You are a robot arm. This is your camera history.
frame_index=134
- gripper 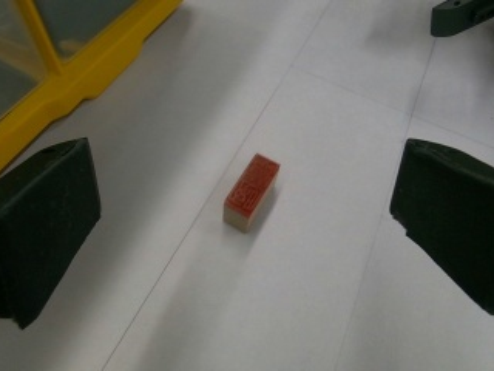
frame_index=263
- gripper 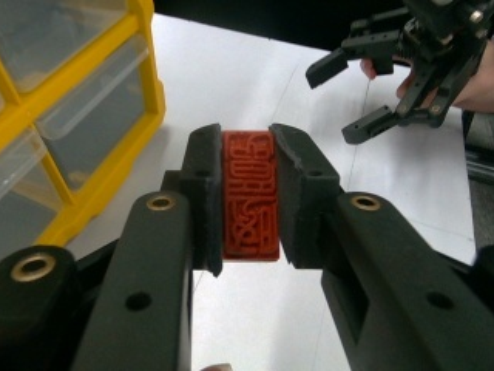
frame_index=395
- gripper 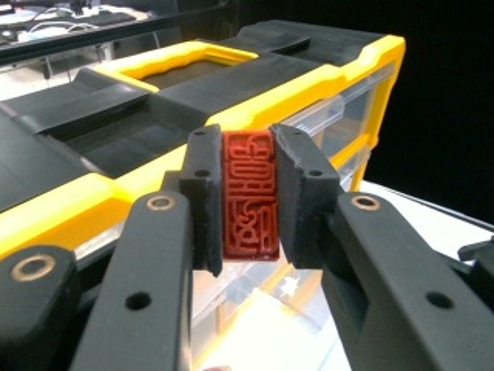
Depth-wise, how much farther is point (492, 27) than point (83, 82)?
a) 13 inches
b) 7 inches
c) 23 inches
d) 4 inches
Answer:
c)
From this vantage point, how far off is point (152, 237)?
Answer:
3 inches
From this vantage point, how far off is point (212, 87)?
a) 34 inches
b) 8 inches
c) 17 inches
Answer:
b)
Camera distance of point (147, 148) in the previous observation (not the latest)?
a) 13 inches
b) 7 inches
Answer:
a)
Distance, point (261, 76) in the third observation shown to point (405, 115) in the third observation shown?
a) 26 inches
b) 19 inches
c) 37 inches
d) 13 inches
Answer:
c)
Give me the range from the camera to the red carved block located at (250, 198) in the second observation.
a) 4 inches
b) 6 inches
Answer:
a)
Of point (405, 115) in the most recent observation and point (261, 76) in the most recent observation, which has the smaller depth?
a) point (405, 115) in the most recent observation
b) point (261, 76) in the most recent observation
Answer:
b)
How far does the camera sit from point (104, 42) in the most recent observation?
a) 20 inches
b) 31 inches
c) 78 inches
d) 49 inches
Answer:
d)
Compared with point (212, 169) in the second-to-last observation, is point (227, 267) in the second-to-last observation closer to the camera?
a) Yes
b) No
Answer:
b)
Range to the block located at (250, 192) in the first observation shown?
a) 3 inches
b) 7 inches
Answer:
b)
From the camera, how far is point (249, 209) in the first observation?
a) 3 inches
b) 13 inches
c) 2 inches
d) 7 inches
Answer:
d)
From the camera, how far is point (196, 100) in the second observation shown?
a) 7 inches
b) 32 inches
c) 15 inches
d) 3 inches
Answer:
c)
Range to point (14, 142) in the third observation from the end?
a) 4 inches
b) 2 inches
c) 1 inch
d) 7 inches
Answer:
d)
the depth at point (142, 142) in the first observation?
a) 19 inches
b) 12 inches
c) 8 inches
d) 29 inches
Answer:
c)
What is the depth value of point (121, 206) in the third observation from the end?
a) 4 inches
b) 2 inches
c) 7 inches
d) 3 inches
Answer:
c)
